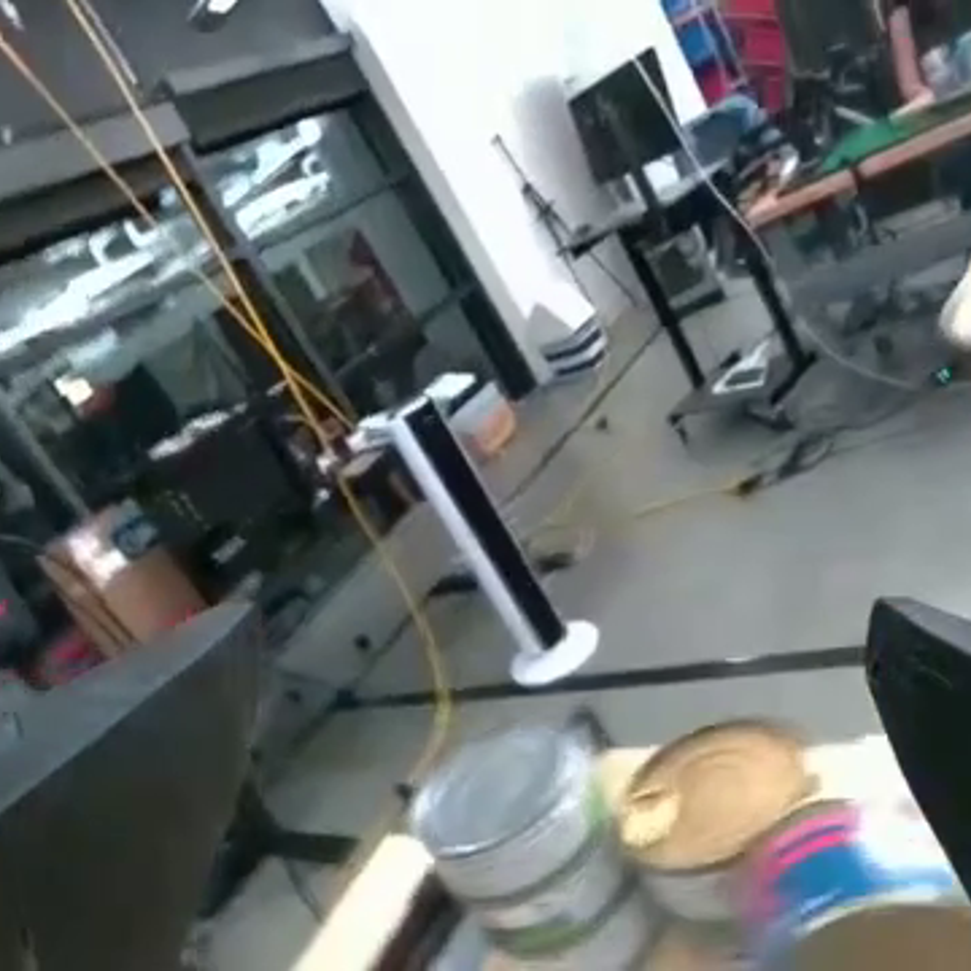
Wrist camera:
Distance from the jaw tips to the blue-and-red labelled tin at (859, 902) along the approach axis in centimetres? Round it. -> 13 cm.
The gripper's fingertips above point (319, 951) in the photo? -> Yes.
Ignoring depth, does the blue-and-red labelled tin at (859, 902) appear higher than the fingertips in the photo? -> No.
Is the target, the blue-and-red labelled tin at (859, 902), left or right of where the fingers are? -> Right.
